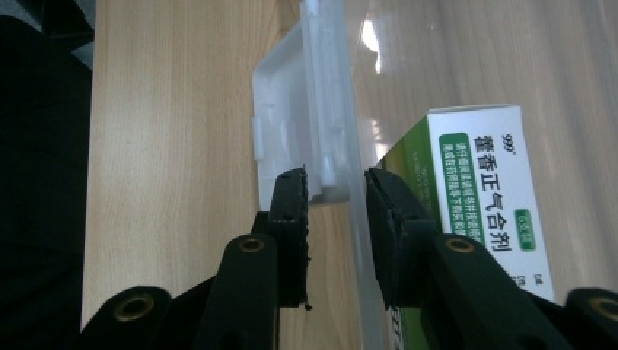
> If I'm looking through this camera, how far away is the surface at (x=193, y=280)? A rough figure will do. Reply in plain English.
Looking through the camera, the surface at (x=193, y=280) is about 18 cm away.
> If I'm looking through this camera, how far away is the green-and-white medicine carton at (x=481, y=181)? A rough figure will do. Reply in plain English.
Looking through the camera, the green-and-white medicine carton at (x=481, y=181) is about 9 cm away.
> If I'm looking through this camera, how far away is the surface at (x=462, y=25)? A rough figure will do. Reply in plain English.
Looking through the camera, the surface at (x=462, y=25) is about 21 cm away.
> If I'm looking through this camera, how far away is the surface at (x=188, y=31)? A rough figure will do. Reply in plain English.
Looking through the camera, the surface at (x=188, y=31) is about 21 cm away.
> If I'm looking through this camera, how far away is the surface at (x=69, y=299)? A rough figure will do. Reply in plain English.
Looking through the camera, the surface at (x=69, y=299) is about 21 cm away.
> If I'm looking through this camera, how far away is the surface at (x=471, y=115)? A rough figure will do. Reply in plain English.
Looking through the camera, the surface at (x=471, y=115) is about 10 cm away.
